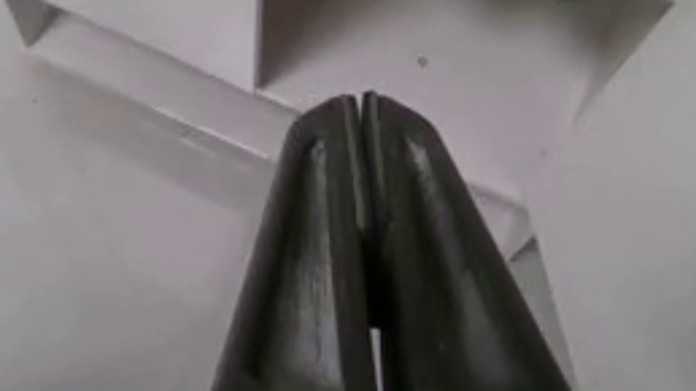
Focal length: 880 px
The estimated depth of the spot at pixel (63, 208) from the camera is 89.6 cm.
As far as I can tell, the spot at pixel (136, 271) is 88.1 cm from the camera.
Looking through the camera, the spot at pixel (138, 284) is about 87.7 cm away.
Relative to the camera, the spot at pixel (31, 179) sits at a depth of 90.4 cm.
The camera is separated from the spot at pixel (508, 109) by 82.1 cm.
